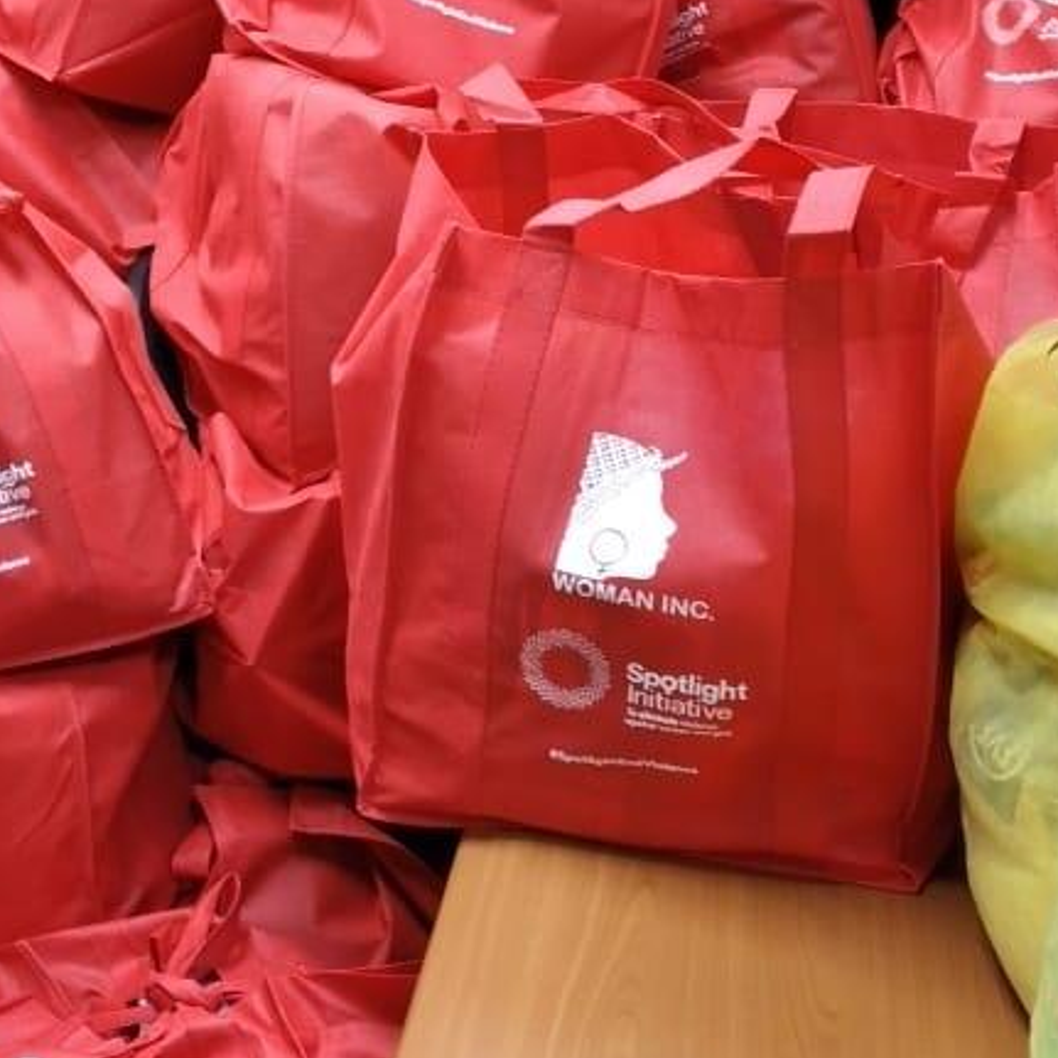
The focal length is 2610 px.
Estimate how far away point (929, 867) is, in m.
1.522
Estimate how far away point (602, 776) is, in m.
1.534
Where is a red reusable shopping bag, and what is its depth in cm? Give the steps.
Location: (664, 524)
Edges: (644, 187), (678, 850)
Size in the image = √((678 − 644)² + (850 − 187)²) = 664 px
Actual size ≈ 38.2 cm
Depth = focal length × actual size / size in the image = 2610 × 38.2 / 664 = 150.2 cm
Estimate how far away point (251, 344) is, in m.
1.836
